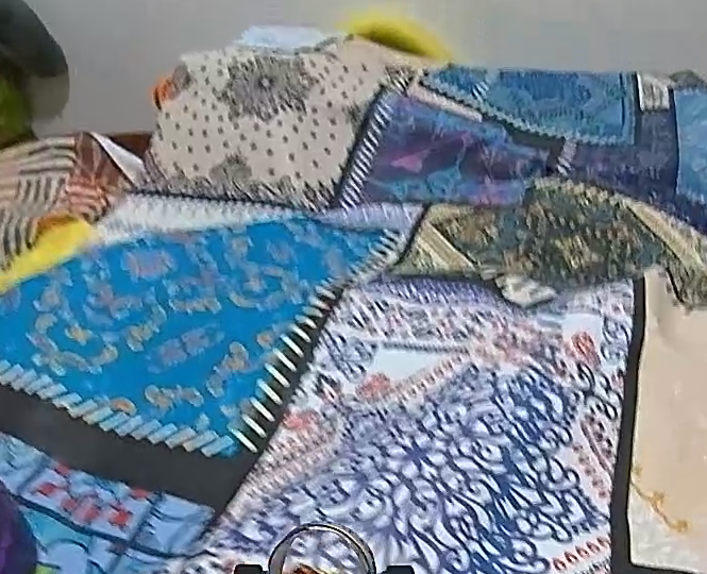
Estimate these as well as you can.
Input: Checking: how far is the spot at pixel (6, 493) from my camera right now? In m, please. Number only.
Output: 0.23
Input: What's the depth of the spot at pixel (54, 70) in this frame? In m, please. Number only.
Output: 1.64
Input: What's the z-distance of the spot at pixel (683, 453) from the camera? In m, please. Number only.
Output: 0.24
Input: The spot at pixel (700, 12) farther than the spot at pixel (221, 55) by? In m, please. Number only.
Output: 0.52
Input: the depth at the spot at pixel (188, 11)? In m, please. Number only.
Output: 1.51
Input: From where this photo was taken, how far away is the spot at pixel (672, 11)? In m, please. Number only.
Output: 1.24
